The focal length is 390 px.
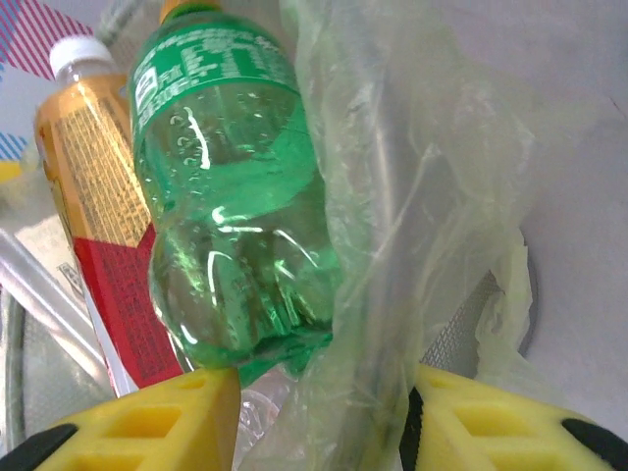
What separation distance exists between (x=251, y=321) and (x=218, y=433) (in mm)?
24

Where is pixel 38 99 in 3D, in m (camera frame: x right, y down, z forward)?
(-0.368, -0.187, 0.519)

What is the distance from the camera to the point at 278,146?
0.112m

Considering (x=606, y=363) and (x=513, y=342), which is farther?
(x=513, y=342)

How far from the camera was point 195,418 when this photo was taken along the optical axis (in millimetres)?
65

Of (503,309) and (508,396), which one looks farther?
(503,309)

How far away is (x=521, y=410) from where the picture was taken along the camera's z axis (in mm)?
66

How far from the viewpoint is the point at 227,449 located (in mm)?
81

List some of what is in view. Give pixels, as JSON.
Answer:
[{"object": "white cap", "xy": [80, 53]}]

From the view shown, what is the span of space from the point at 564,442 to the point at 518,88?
340 millimetres

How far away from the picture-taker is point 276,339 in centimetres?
8.9

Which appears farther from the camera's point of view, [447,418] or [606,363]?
[606,363]

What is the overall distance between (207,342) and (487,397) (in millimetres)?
58

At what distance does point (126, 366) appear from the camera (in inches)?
5.25

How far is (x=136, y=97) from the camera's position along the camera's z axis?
13.1 centimetres

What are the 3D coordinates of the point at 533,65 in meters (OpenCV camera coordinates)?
(0.190, -0.145, 0.324)

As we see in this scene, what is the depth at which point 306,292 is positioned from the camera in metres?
0.090

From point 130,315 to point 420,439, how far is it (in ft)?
0.364
